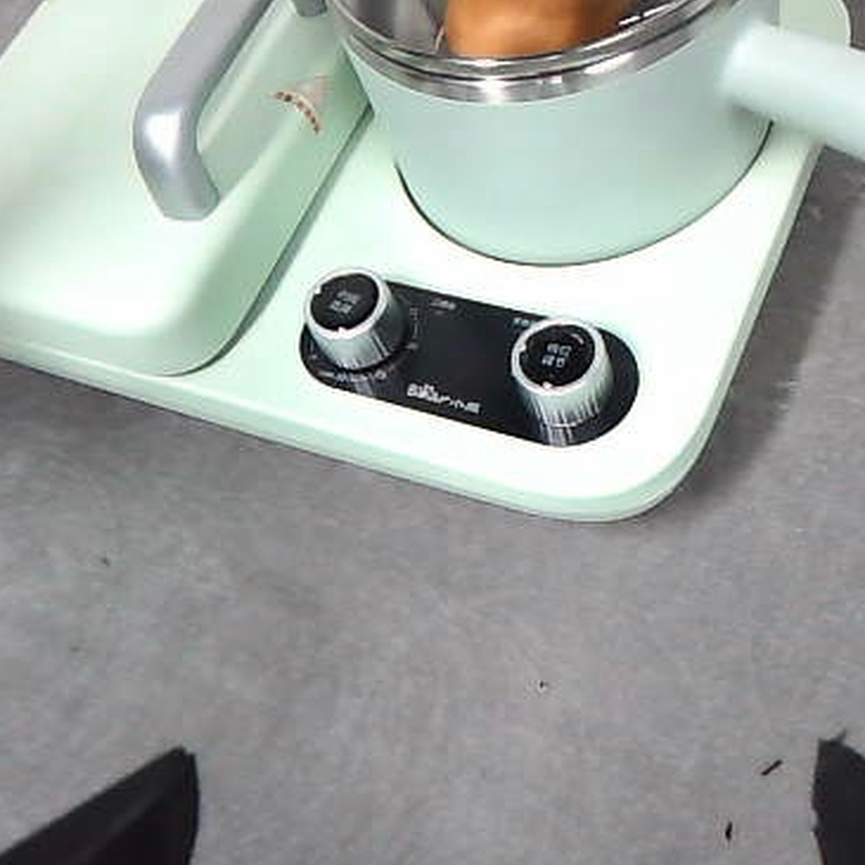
Question: How far do I need to slide sideways to line up with the potato seen at <529, 3>?
Answer: Right 0.8 cm.

Question: Need the vertical delta between the gripper's pointing axis and the potato seen at <529, 3> in tool coordinates.
Options: up 10.5 cm | down 10.5 cm
Answer: up 10.5 cm

Question: Forward gap along the approach axis between gripper tips and the potato seen at <529, 3>?
Options: 28.9 cm | 46.9 cm
Answer: 28.9 cm

